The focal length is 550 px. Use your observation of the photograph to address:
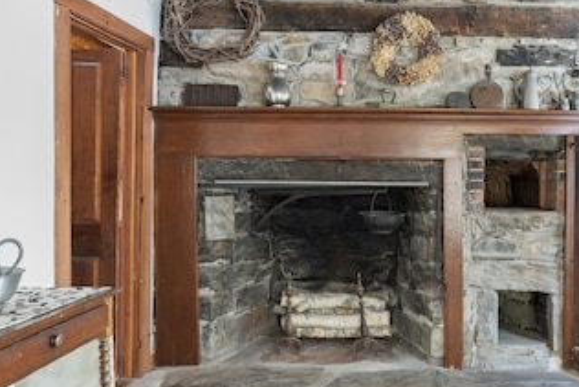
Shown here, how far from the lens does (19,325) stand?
1.59 meters

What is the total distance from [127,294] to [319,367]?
1.13 metres

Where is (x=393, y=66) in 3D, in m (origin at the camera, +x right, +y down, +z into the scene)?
(0.60, -0.72, 3.10)

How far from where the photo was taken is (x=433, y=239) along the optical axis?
10.4 feet

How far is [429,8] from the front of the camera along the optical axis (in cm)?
313

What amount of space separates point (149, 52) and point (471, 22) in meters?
1.84

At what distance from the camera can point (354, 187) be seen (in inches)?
136

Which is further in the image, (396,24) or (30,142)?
(396,24)

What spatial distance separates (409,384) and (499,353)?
0.61 meters

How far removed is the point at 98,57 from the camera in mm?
3151

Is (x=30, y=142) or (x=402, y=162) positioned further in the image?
(x=402, y=162)

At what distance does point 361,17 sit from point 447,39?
519 millimetres

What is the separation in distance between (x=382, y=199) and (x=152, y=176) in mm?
1440

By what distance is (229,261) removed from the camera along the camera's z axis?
3469 millimetres

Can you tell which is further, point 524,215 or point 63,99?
point 524,215

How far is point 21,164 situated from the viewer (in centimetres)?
229

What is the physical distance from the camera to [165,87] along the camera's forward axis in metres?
3.41

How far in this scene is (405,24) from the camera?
306 centimetres

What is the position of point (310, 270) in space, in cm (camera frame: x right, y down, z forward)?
(17, 54, 399)

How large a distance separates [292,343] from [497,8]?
2.41 meters

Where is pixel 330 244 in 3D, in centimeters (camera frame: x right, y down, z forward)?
(31, 36, 393)
